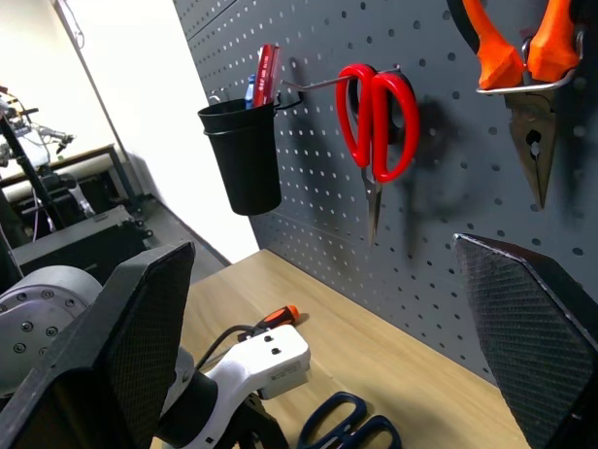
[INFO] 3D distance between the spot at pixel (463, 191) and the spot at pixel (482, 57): 11.1 centimetres
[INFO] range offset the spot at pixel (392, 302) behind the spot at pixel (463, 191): 15.7 centimetres
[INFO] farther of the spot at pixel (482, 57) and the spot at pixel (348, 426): The spot at pixel (348, 426)
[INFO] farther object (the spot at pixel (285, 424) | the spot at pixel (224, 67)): The spot at pixel (224, 67)
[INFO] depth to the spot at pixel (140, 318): 6.8 centimetres
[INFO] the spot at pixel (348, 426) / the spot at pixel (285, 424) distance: 6.8 centimetres
